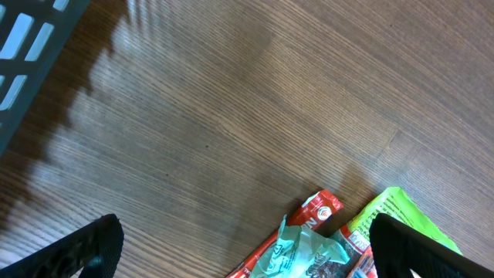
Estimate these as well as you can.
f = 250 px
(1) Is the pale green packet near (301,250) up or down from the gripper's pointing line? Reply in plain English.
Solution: Go down.
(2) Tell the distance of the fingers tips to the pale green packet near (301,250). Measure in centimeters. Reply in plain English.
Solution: 14.4 cm in a straight line.
